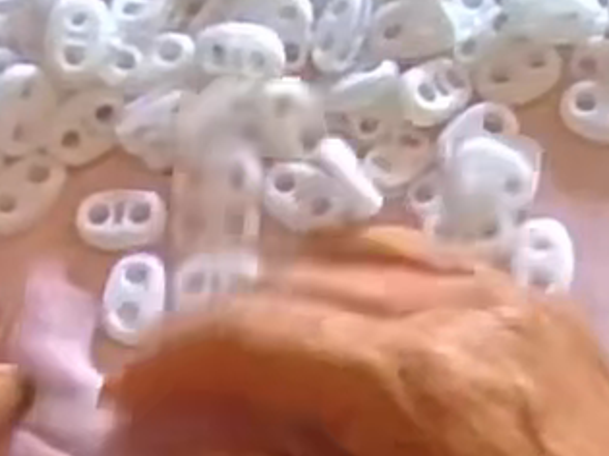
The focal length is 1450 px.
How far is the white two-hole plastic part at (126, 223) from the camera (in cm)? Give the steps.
Edge pixels: (75, 219), (166, 219)
Real size ≈ 2.2 cm
Size in the image = 166 − 75 = 91 px
Distance from the camera = focal length × real size / size in the image = 1450 × 2.2 / 91 = 35.1 cm
